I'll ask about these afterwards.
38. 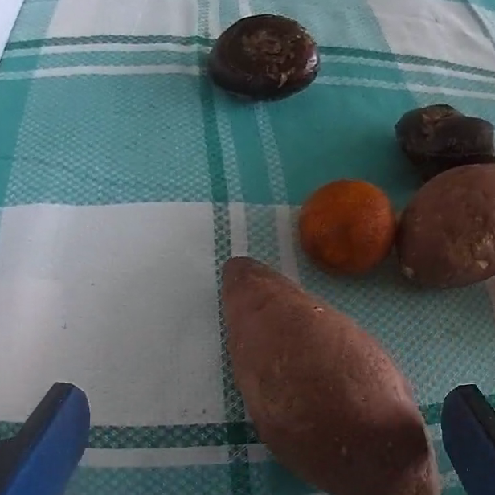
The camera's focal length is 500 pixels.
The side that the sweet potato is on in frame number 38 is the right.
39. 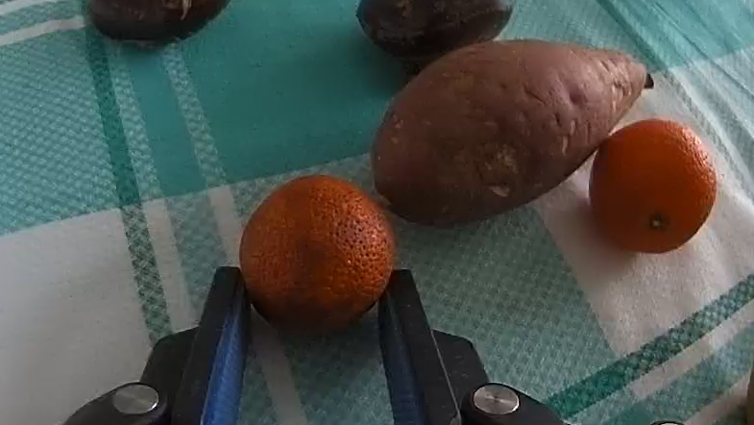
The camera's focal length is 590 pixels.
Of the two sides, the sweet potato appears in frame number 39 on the right.
